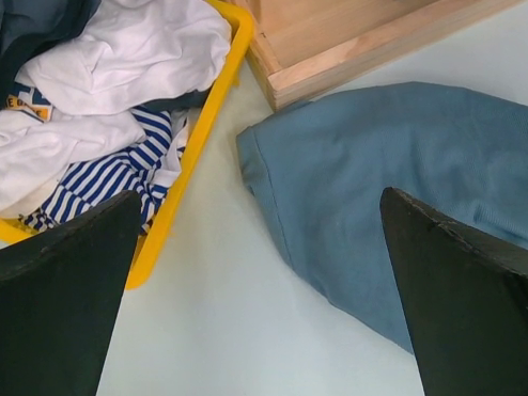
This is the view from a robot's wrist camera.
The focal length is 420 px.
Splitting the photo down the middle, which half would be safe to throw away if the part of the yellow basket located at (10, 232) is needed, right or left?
right
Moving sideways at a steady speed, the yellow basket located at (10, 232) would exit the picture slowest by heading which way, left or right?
right
